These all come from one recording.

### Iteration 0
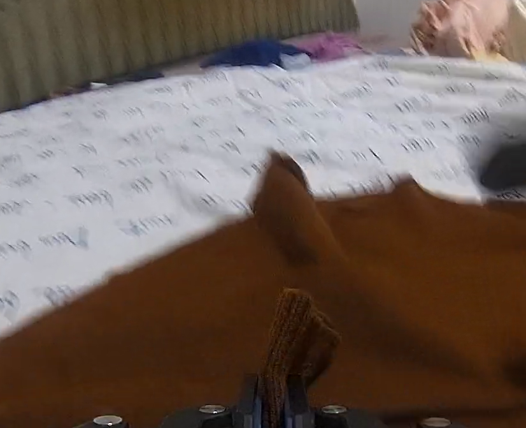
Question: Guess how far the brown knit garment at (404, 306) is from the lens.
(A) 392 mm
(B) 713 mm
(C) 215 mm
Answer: (C)

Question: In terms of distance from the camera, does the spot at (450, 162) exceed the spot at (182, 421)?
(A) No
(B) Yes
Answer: (B)

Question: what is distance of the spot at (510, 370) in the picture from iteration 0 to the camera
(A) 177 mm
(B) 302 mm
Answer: (A)

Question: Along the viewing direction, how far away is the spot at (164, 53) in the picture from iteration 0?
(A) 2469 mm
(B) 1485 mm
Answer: (B)


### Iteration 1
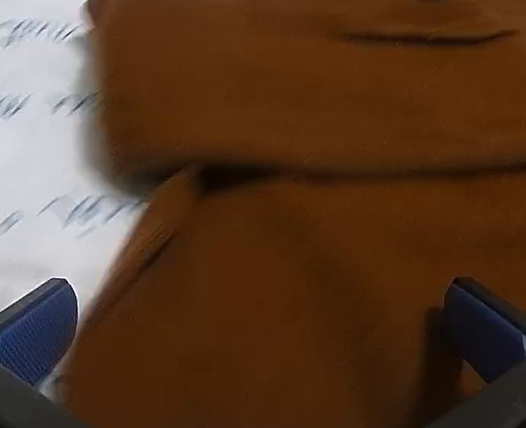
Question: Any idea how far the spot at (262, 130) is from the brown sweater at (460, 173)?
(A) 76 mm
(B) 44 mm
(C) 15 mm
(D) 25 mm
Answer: (A)

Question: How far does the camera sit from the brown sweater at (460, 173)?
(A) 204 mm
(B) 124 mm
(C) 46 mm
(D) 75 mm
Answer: (A)


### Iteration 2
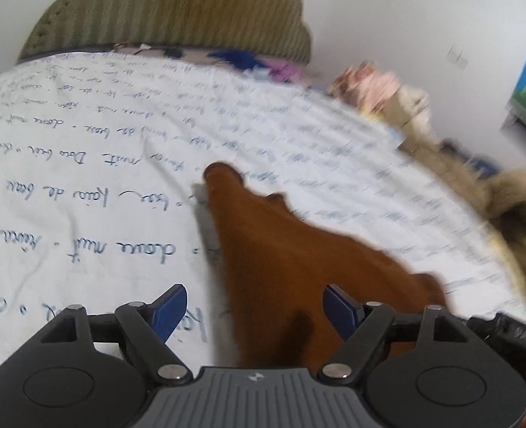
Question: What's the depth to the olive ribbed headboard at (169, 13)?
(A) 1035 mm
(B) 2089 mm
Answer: (A)

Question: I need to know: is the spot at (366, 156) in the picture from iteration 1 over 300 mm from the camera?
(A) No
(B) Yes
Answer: (A)


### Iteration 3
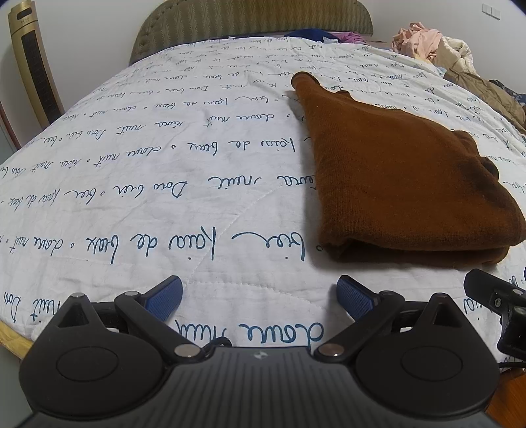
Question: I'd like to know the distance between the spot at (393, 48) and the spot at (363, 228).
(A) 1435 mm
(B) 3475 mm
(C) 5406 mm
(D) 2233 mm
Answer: (A)

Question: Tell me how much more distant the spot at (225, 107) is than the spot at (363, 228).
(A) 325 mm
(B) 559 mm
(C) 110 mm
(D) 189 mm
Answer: (D)

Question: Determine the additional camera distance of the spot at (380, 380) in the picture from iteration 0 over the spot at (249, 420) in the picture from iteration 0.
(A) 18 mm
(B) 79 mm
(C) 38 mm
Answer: (B)

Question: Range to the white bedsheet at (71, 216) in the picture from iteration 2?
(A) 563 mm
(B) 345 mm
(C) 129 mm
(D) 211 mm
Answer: (D)

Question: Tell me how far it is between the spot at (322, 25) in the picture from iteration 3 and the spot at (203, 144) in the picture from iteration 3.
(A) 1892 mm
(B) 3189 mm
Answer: (A)

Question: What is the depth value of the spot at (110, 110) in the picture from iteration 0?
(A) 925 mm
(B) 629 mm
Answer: (B)

